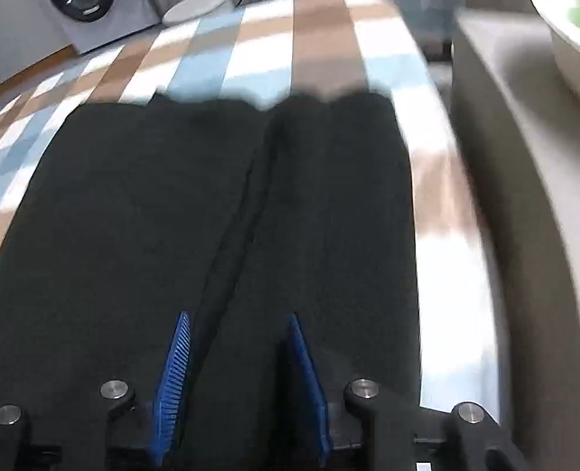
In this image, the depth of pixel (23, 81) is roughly 202.2 centimetres.
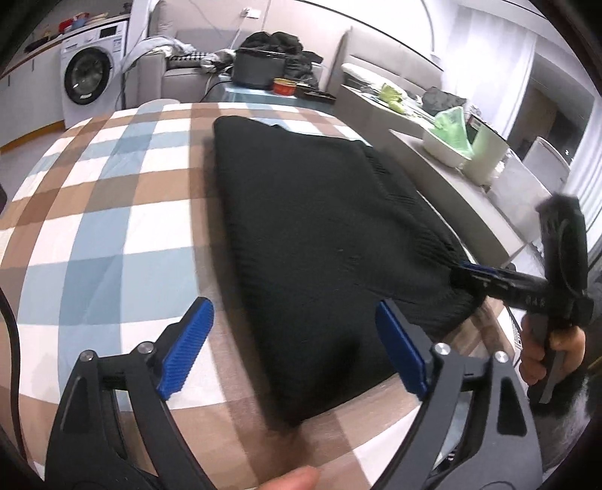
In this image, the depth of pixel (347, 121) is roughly 89.5 centimetres.
